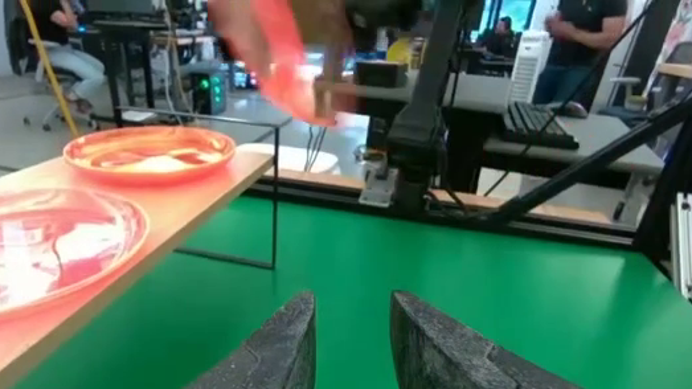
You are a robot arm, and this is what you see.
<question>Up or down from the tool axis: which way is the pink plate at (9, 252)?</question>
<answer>down</answer>
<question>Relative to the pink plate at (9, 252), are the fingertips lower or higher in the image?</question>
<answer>lower</answer>
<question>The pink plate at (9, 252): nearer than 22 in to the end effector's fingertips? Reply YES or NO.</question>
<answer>YES</answer>
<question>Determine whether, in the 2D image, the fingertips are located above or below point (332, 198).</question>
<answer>below</answer>
